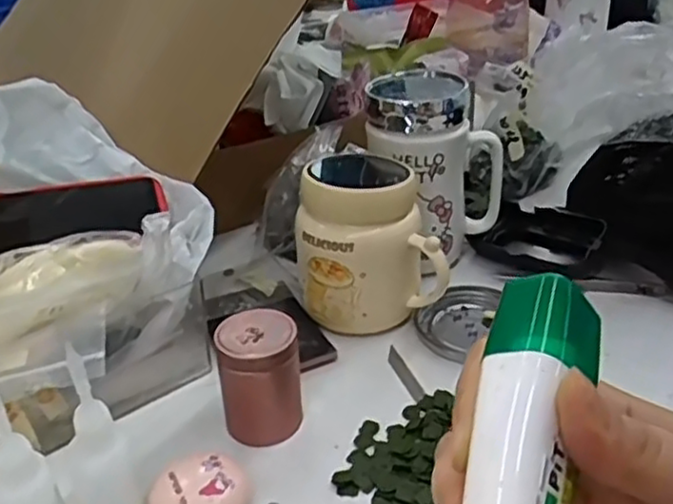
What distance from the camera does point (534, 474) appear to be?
17.1 centimetres

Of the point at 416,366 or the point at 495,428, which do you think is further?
the point at 416,366

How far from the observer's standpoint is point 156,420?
1.410 feet

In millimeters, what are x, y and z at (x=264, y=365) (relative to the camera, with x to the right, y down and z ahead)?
(-38, 61, 381)

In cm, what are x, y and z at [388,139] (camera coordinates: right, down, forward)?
(3.7, -8.0, 49.7)

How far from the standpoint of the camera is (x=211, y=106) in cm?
57.4

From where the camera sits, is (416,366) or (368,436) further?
(416,366)

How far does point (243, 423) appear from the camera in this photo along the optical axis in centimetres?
40.7

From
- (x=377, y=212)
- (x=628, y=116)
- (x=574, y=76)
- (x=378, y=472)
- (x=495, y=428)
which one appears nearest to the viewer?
(x=495, y=428)

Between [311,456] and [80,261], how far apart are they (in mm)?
164

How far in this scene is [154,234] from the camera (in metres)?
0.39

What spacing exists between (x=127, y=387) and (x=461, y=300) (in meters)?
0.24

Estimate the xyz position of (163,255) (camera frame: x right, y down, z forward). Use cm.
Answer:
(-9.6, 0.2, 39.8)

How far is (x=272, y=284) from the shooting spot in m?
0.54

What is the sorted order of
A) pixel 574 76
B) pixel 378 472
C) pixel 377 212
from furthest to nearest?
pixel 574 76
pixel 377 212
pixel 378 472

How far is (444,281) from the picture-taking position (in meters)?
0.47

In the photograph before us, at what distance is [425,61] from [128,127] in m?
0.31

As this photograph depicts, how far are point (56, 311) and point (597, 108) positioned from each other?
1.433 ft

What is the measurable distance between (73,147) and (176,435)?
0.23 meters

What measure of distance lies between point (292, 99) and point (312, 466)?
1.090 ft

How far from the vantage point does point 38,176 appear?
1.610ft

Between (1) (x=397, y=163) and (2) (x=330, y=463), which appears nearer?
(2) (x=330, y=463)

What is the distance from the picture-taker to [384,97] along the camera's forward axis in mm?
496
